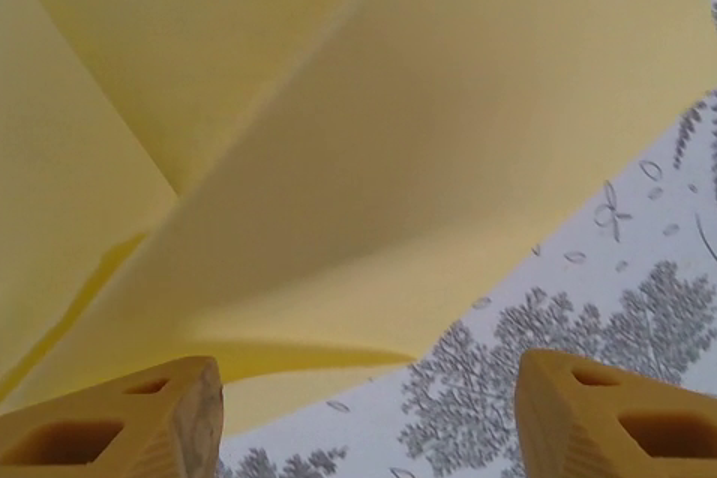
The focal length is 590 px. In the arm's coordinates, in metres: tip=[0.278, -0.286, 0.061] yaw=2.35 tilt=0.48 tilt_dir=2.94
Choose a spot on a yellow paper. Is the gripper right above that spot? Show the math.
Yellow paper: pixel (278, 57)
Spot straight below the gripper: (306, 304)
Error right in the image ~ 0.000 m
Error up in the image ~ 0.050 m
Image right, in the arm's axes = (cos(yaw), sin(yaw)) = (cos(2.35), sin(2.35)) = (-0.703, 0.711)
Image up, in the arm's axes = (-sin(yaw), cos(yaw)) = (-0.711, -0.703)
Move = error right * image right + error up * image up = 0.000 * (-0.703, 0.711) + 0.050 * (-0.711, -0.703) = (-0.036, -0.035) m
Target = tip + move = (0.278, -0.286) + (-0.036, -0.035) = (0.242, -0.321) m
Length of the move = sqrt((-0.036)**2 + (-0.035)**2) = 0.050 m
Lined up (within 0.02 m)? 0.050 >= 0.02, so no
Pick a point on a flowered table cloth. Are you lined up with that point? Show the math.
Flowered table cloth: pixel (695, 277)
Spot straight below the gripper: (306, 304)
Error right in the image ~ 0.139 m
Error up in the image ~ -0.025 m (measured in the arm's xy plane; from this camera angle, the point appears above the landing spot)
Image right, in the arm's axes = (cos(yaw), sin(yaw)) = (cos(2.35), sin(2.35)) = (-0.703, 0.711)
Image up, in the arm's axes = (-sin(yaw), cos(yaw)) = (-0.711, -0.703)
Move = error right * image right + error up * image up = 0.139 * (-0.703, 0.711) + (-0.025) * (-0.711, -0.703) = (-0.080, 0.116) m
Target = tip + move = (0.278, -0.286) + (-0.080, 0.116) = (0.198, -0.170) m
Length of the move = sqrt((-0.080)**2 + 0.116**2) = 0.141 m
Lined up (within 0.02 m)? 0.141 >= 0.02, so no
